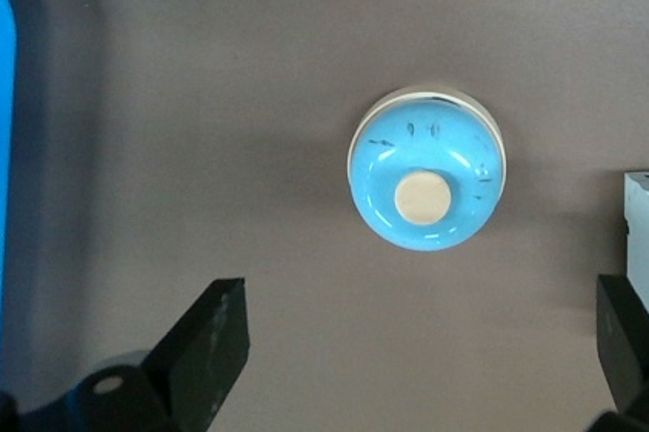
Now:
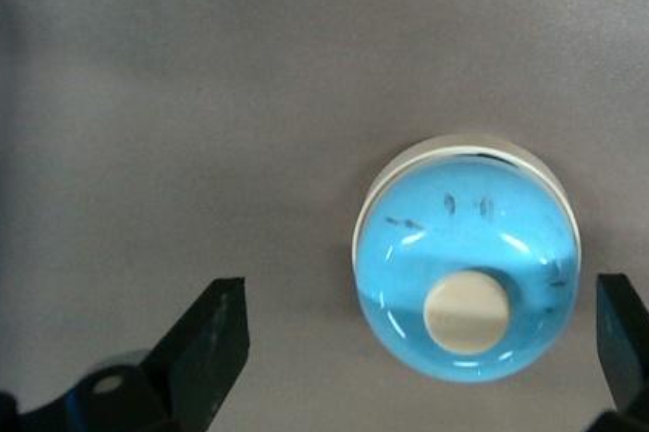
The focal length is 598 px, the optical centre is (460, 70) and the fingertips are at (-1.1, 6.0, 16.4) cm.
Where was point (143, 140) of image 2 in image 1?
[196, 96]
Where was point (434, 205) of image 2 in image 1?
[400, 130]
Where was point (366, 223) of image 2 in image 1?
[356, 145]
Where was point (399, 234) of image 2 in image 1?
[378, 150]
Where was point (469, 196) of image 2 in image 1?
[424, 123]
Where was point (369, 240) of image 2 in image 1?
[358, 155]
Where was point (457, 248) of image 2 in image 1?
[416, 157]
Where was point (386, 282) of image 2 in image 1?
[370, 180]
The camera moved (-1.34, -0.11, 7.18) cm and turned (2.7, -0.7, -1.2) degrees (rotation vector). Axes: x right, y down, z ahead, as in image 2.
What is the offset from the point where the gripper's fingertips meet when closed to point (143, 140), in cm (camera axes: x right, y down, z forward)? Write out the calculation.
Same point in image 1: (196, 96)
Lens distortion: small
Corrected for the turn = (196, 96) rotated by (-2.7, 0.7, 1.2) degrees = (203, 119)
Disparity in x = 203 − 143 = 60 px
Pixels from centre = 203 − 460 = -257 px
Depth = (focal length × move right − pixels from centre × move ahead) ÷ disparity = (598 × (-1.34) − (-257) × 7.18) ÷ 60 = (-801.32 − (-1845.26)) ÷ 60 = 1043.94 ÷ 60 = 17.4 cm
Right of the camera = (x − centre x) × depth ÷ focal length = (143 − 460) × 17.4 ÷ 598 = -9.2 cm
Down from the camera = (y − centre y) × depth ÷ focal length = (140 − 70) × 17.4 ÷ 598 = 2.0 cm
Offset = (right, down, depth) − fingertips = (-9.2, 2.0, 17.4) − (-1.1, 6.0, 16.4) = (-8.1, -4.0, 1.0) cm
Between the fingers? no
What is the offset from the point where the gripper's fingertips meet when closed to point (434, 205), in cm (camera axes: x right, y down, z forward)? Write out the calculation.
Same point in image 1: (400, 130)
Lens distortion: small
Corrected for the turn = (400, 130) rotated by (-2.7, 0.7, 1.2) degrees = (405, 157)
Disparity in y = 157 − 205 = -48 px
Pixels from centre = 157 − 70 = 87 px
Depth = (focal length × move down − pixels from centre × move ahead) ÷ disparity = (598 × (-0.11) − 87 × 7.18) ÷ (-48) = (-65.78 − 624.66) ÷ (-48) = -690.44 ÷ (-48) = 14.4 cm
Right of the camera = (x − centre x) × depth ÷ focal length = (434 − 460) × 14.4 ÷ 598 = -0.6 cm
Down from the camera = (y − centre y) × depth ÷ focal length = (205 − 70) × 14.4 ÷ 598 = 3.3 cm
Offset = (right, down, depth) − fingertips = (-0.6, 3.3, 14.4) − (-1.1, 6.0, 16.4) = (0.5, -2.7, -2.0) cm
Between the fingers? no
